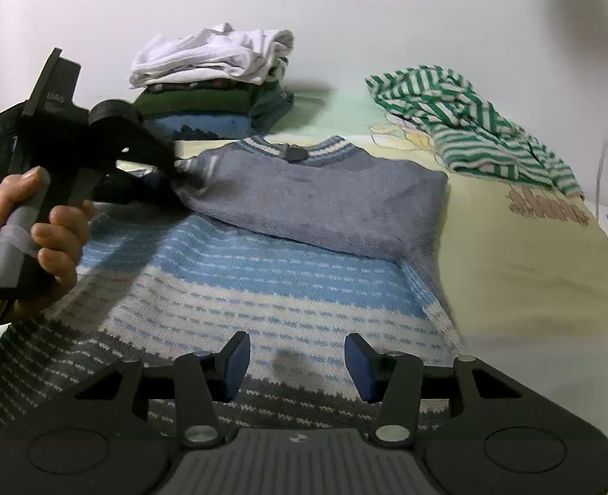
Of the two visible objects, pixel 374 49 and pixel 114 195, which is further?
pixel 374 49

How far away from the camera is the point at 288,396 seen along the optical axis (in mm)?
169

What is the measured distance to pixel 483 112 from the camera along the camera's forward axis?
1.296ft

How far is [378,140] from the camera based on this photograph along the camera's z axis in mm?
430

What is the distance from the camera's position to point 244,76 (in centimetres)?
36.8

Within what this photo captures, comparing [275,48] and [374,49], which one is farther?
[374,49]

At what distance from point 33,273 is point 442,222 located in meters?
0.33

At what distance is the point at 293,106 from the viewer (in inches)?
22.22

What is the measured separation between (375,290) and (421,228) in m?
0.07

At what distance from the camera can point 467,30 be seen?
17.98 inches

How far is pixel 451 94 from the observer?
414 mm

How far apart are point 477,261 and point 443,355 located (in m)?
0.10

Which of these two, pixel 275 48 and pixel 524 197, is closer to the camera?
pixel 524 197

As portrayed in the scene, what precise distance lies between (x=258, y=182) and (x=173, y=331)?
0.607 feet

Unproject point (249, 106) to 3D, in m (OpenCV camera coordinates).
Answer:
(-0.072, -0.190, 0.407)

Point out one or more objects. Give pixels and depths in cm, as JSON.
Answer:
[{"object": "bedsheet", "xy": [532, 272], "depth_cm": 23.3}, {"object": "grey sweater", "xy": [318, 198], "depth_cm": 30.2}, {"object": "rumpled green-striped shirt", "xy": [471, 119], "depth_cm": 41.8}]

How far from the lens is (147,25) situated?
0.55 meters

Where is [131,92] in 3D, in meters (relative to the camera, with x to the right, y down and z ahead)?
(-0.432, -0.394, 0.670)
